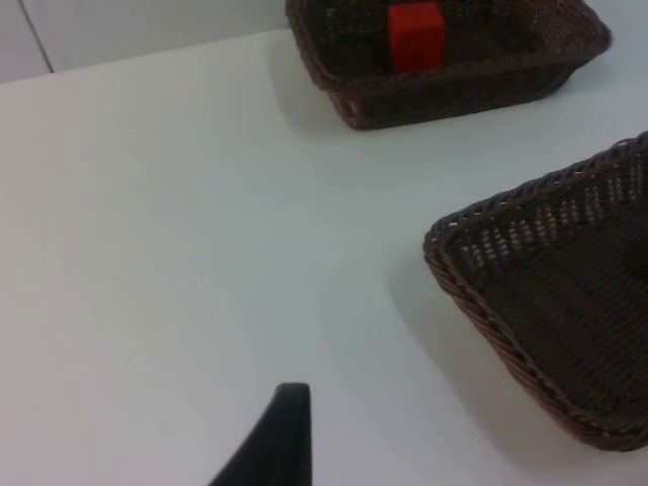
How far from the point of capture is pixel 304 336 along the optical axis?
0.47 meters

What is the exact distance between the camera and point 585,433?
0.35 m

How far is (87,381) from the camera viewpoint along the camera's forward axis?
44.9 cm

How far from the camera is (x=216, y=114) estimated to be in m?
0.65

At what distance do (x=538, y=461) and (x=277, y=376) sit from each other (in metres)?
0.18

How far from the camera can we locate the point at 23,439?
42.2 cm

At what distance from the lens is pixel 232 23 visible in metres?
0.73

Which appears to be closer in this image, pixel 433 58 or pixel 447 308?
pixel 447 308

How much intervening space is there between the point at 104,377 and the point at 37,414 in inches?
1.92

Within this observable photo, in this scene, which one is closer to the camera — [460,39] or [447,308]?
[447,308]

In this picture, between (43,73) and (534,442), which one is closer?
(534,442)

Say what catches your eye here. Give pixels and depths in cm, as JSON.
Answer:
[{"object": "red cube", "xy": [415, 34], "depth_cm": 61.4}]

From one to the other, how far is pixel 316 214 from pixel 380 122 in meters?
0.13

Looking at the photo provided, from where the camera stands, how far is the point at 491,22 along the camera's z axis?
27.96 inches

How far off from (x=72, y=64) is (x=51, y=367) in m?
0.40

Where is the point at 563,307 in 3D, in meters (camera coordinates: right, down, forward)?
(0.174, 0.039, 0.463)

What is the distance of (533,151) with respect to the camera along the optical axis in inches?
23.31

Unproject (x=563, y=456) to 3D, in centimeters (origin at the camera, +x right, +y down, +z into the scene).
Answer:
(15.1, 12.9, 40.2)
